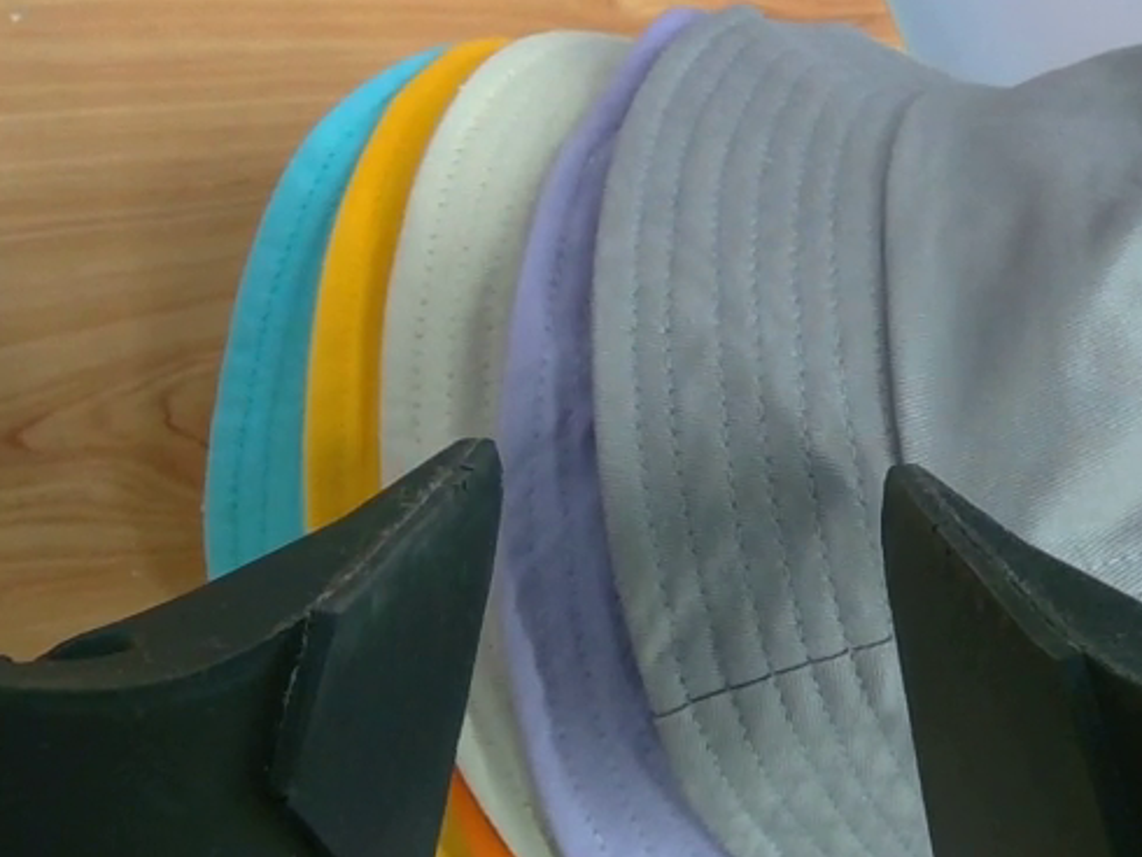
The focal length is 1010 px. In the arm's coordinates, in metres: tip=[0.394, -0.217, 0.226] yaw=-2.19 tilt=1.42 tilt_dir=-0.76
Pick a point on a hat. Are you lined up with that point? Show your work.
Hat: at (1131, 287)
Spot straight below the gripper: (620, 500)
Gap right in the picture ≈ 0.044 m
Gap up in the picture ≈ 0.029 m
Picture right, in the arm's axes = (cos(yaw), sin(yaw)) = (cos(-2.19), sin(-2.19)) = (-0.580, -0.814)
Picture up, in the arm's axes = (-sin(yaw), cos(yaw)) = (0.814, -0.580)
Move = gap right × picture right + gap up × picture up = 0.044 × (-0.580, -0.814) + 0.029 × (0.814, -0.580) = (-0.002, -0.053) m
Goal = tip + move = (0.394, -0.217) + (-0.002, -0.053) = (0.392, -0.270) m
Distance to move = √((-0.002)² + (-0.053)²) = 0.053 m
Lined up (within 0.02 m)? 0.053 ≥ 0.02, so no
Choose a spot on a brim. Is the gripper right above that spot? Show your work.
Brim: at (739, 329)
Spot straight below the gripper: (620, 500)
Gap right in the picture ≈ 0.010 m
Gap up in the picture ≈ 0.028 m
Picture right, in the arm's axes = (cos(yaw), sin(yaw)) = (cos(-2.19), sin(-2.19)) = (-0.580, -0.814)
Picture up, in the arm's axes = (-sin(yaw), cos(yaw)) = (0.814, -0.580)
Move = gap right × picture right + gap up × picture up = 0.010 × (-0.580, -0.814) + 0.028 × (0.814, -0.580) = (0.017, -0.024) m
Goal = tip + move = (0.394, -0.217) + (0.017, -0.024) = (0.411, -0.241) m
Distance to move = √(0.017² + (-0.024)²) = 0.029 m
Lined up (within 0.02 m)? 0.029 ≥ 0.02, so no
